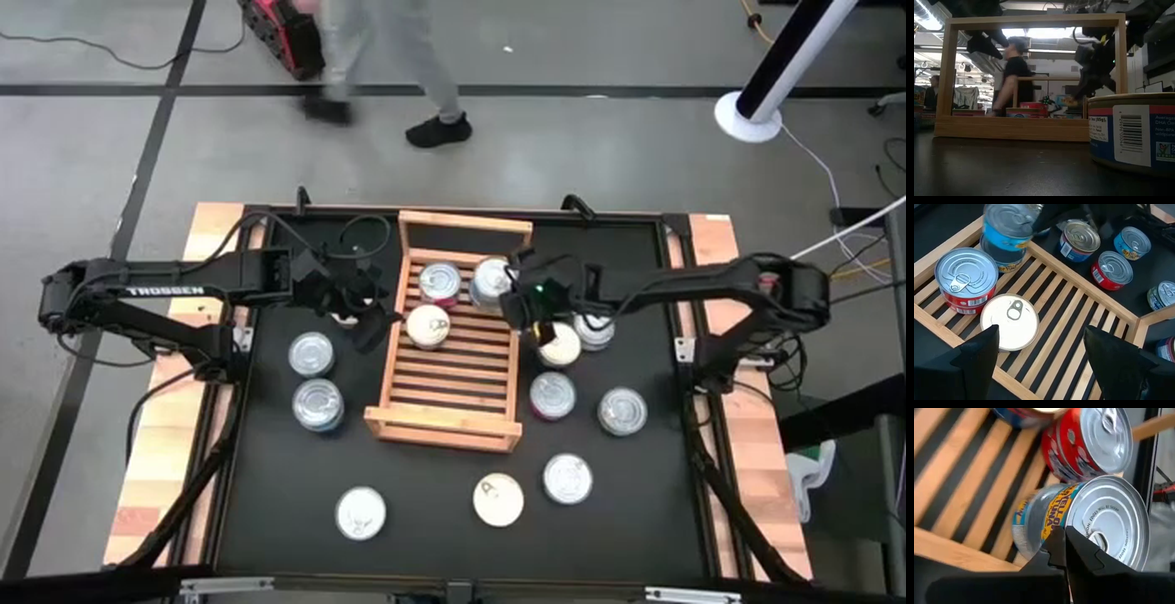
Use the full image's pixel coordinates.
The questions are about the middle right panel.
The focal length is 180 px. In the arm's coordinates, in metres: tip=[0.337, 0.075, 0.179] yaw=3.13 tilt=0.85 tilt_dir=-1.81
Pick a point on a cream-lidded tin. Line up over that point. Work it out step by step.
Cream-lidded tin: pixel (1011, 321)
Spot straight below the gripper: (1003, 369)
Error right in the image ≈ 0.001 m
Error up in the image ≈ 0.061 m
Image right, in the arm's axes = (cos(yaw), sin(yaw)) = (cos(3.13), sin(3.13)) = (-1.000, 0.012)
Image up, in the arm's axes = (-sin(yaw), cos(yaw)) = (-0.012, -1.000)
Move = error right * image right + error up * image up = 0.001 * (-1.000, 0.012) + 0.061 * (-0.012, -1.000) = (-0.002, -0.061) m
Target = tip + move = (0.337, 0.075) + (-0.002, -0.061) = (0.335, 0.014) m
Length of the move = sqrt((-0.002)^2 + (-0.061)^2) = 0.061 m
Lined up to begin with (within 0.02 m)? 0.061 >= 0.02, so no
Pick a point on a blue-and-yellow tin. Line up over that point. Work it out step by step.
Blue-and-yellow tin: pixel (1005, 255)
Spot straight below the gripper: (1003, 369)
Error right in the image ≈ -0.014 m
Error up in the image ≈ 0.173 m
Image right, in the arm's axes = (cos(yaw), sin(yaw)) = (cos(3.13), sin(3.13)) = (-1.000, 0.012)
Image up, in the arm's axes = (-sin(yaw), cos(yaw)) = (-0.012, -1.000)
Move = error right * image right + error up * image up = -0.014 * (-1.000, 0.012) + 0.173 * (-0.012, -1.000) = (0.012, -0.173) m
Target = tip + move = (0.337, 0.075) + (0.012, -0.173) = (0.349, -0.098) m
Length of the move = sqrt(0.012^2 + (-0.173)^2) = 0.173 m
Lined up to begin with (within 0.02 m)? 0.173 >= 0.02, so no
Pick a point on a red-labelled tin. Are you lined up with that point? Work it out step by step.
Red-labelled tin: pixel (966, 277)
Spot straight below the gripper: (1003, 369)
Error right in the image ≈ -0.067 m
Error up in the image ≈ 0.112 m
Image right, in the arm's axes = (cos(yaw), sin(yaw)) = (cos(3.13), sin(3.13)) = (-1.000, 0.012)
Image up, in the arm's axes = (-sin(yaw), cos(yaw)) = (-0.012, -1.000)
Move = error right * image right + error up * image up = -0.067 * (-1.000, 0.012) + 0.112 * (-0.012, -1.000) = (0.066, -0.113) m
Target = tip + move = (0.337, 0.075) + (0.066, -0.113) = (0.403, -0.038) m
Length of the move = sqrt(0.066^2 + (-0.113)^2) = 0.131 m
Lined up (within 0.02 m)? 0.131 >= 0.02, so no
